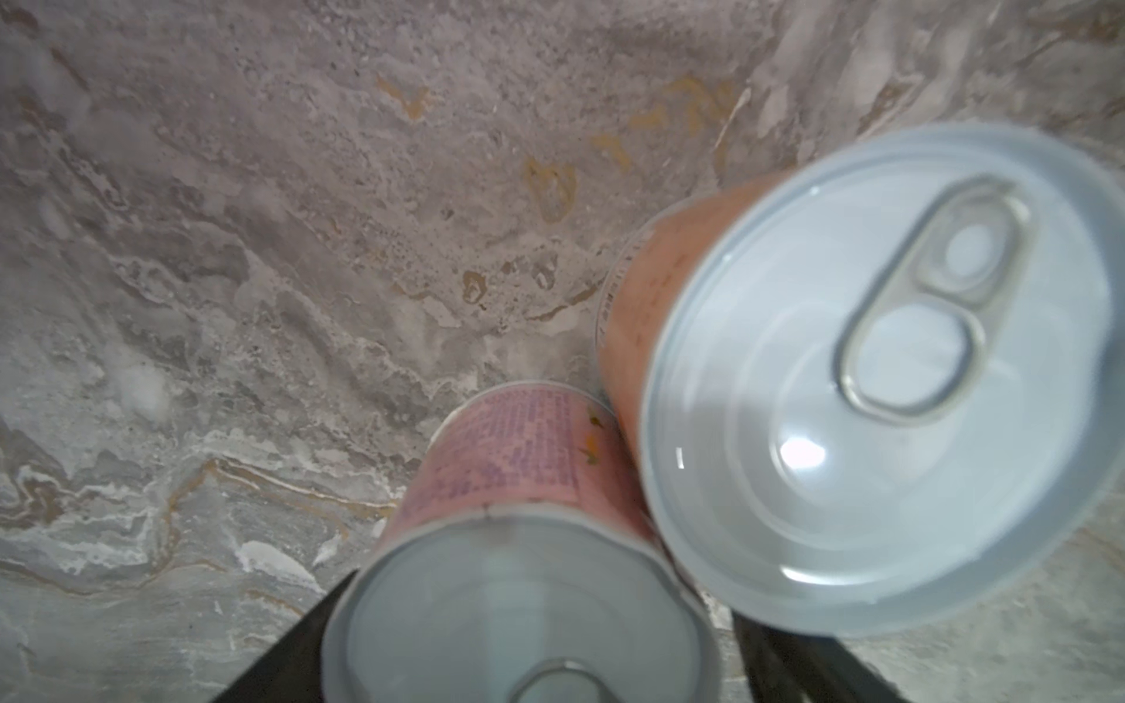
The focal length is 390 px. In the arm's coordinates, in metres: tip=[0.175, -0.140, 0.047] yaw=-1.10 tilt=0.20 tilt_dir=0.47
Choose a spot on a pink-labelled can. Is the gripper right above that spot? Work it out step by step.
Pink-labelled can: pixel (505, 450)
Spot straight below the gripper: (547, 590)
Offset right in the picture ~ -0.008 m
Offset up in the picture ~ 0.037 m
Picture right, in the arm's axes = (cos(yaw), sin(yaw)) = (cos(-1.10), sin(-1.10)) = (0.454, -0.891)
Picture up, in the arm's axes = (-sin(yaw), cos(yaw)) = (0.891, 0.454)
Move = offset right * picture right + offset up * picture up = -0.008 * (0.454, -0.891) + 0.037 * (0.891, 0.454) = (0.029, 0.024) m
New position = tip + move = (0.175, -0.140) + (0.029, 0.024) = (0.204, -0.116) m
Distance to move = sqrt(0.029**2 + 0.024**2) = 0.038 m
Lined up (within 0.02 m)? 0.038 >= 0.02, so no
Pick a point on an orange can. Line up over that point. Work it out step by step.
Orange can: pixel (882, 376)
Spot straight below the gripper: (547, 590)
Offset right in the picture ~ 0.050 m
Offset up in the picture ~ 0.056 m
Picture right, in the arm's axes = (cos(yaw), sin(yaw)) = (cos(-1.10), sin(-1.10)) = (0.454, -0.891)
Picture up, in the arm's axes = (-sin(yaw), cos(yaw)) = (0.891, 0.454)
Move = offset right * picture right + offset up * picture up = 0.050 * (0.454, -0.891) + 0.056 * (0.891, 0.454) = (0.073, -0.019) m
New position = tip + move = (0.175, -0.140) + (0.073, -0.019) = (0.248, -0.159) m
Distance to move = sqrt(0.073**2 + (-0.019)**2) = 0.075 m
Lined up before moving (within 0.02 m)? 0.075 >= 0.02, so no
